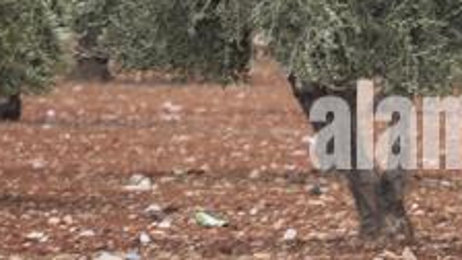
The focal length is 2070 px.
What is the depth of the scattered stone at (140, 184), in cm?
2399.2
